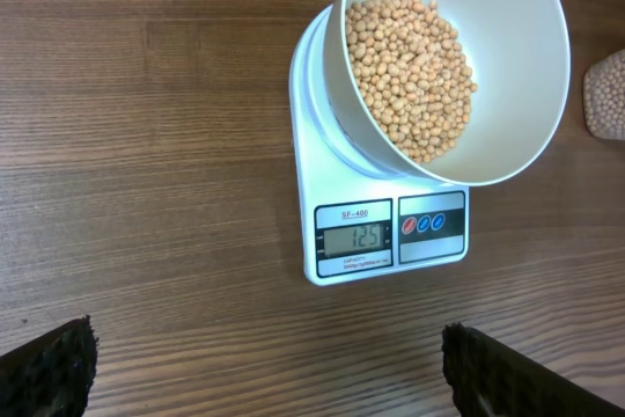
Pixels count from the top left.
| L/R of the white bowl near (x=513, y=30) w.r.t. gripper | right |
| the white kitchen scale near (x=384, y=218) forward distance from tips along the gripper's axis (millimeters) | 191 |
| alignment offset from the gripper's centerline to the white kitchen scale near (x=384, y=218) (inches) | right 3.3, down 2.5 |
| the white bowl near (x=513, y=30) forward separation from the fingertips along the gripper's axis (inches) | 8.7 |
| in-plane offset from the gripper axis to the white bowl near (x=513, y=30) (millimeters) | right 166, up 70 |
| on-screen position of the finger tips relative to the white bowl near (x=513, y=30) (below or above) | below |
